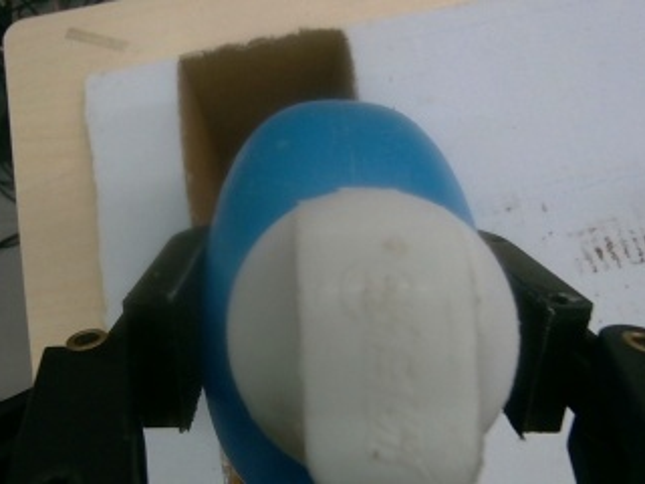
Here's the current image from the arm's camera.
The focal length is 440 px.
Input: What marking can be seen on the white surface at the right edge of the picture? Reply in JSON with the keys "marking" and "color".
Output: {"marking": "a patch of short streaks or smudges", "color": "brown"}
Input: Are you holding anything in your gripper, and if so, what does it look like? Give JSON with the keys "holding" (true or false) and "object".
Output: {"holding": true, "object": "a rounded blue object with a white cap-like top"}
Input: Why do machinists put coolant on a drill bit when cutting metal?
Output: Coolant carries away heat and reduces friction, which helps the bit stay sharp for longer.
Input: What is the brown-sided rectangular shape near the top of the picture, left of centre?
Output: It is a rectangular opening cut into a white surface that looks like cardboard.
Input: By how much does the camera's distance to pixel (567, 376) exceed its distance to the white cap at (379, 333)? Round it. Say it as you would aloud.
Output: three centimetres
